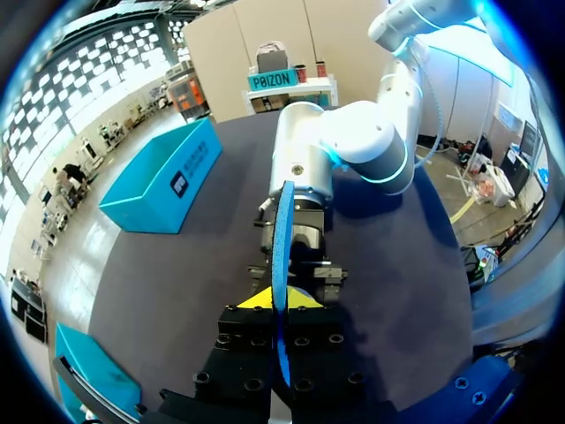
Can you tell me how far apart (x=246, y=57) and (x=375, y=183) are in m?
2.23

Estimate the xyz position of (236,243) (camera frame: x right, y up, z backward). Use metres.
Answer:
(-0.091, -0.055, -0.369)

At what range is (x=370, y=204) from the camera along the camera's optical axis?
0.36 metres

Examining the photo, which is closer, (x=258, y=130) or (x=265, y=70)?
(x=258, y=130)

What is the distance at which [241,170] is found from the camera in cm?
52.1

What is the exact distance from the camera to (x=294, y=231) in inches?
7.97

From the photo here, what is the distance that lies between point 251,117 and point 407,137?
2.411 ft

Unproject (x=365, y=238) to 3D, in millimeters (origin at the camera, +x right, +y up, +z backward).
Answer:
(156, -41, -317)

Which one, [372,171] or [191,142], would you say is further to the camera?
[191,142]

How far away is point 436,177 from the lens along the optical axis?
130.0cm

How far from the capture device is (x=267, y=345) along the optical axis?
66 millimetres

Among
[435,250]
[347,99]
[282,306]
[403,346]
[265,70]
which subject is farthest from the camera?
[347,99]

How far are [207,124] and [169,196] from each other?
28.6 cm

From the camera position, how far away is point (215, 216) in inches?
16.76

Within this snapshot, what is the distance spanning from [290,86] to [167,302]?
1.60 m

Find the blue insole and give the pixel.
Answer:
(281, 239)

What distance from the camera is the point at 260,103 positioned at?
144.6 centimetres

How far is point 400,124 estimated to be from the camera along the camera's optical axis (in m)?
0.25
